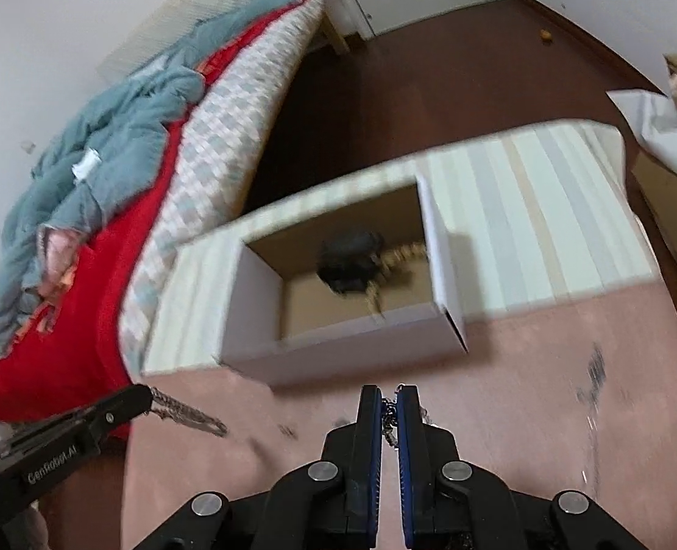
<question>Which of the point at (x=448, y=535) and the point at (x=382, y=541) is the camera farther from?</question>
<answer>The point at (x=382, y=541)</answer>
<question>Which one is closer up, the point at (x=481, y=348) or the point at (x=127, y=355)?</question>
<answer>The point at (x=481, y=348)</answer>
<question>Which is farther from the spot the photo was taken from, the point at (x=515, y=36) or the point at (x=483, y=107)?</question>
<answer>The point at (x=515, y=36)</answer>
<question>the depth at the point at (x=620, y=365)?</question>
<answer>About 19.6 centimeters</answer>
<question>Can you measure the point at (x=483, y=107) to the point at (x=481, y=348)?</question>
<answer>About 115.0 centimeters</answer>
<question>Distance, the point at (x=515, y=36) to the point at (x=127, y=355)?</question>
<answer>About 186.0 centimeters</answer>
